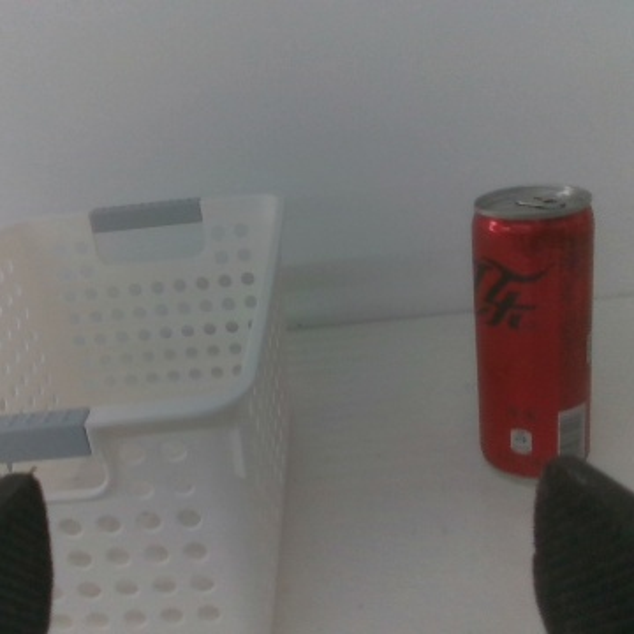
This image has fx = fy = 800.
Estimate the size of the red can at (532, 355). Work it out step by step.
True size ≈ 15.0 cm
Edges: (532, 187), (532, 476)
Apparent size = 476 - 187 = 289 px
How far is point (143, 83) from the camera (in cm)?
57.0
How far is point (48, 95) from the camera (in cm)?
57.4
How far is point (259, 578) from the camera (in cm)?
32.8
